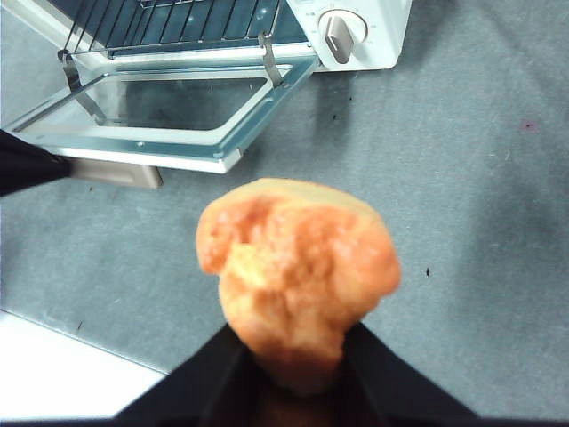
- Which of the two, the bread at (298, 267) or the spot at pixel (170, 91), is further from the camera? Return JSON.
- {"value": "spot at pixel (170, 91)"}
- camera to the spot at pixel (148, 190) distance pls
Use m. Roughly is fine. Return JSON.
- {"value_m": 0.44}
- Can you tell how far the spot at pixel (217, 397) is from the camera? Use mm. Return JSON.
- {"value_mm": 72}
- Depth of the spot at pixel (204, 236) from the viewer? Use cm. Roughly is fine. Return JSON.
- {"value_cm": 9}
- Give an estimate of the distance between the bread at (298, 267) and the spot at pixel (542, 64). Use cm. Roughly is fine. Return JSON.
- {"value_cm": 32}
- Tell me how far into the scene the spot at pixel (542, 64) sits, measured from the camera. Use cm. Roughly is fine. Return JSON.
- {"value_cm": 31}
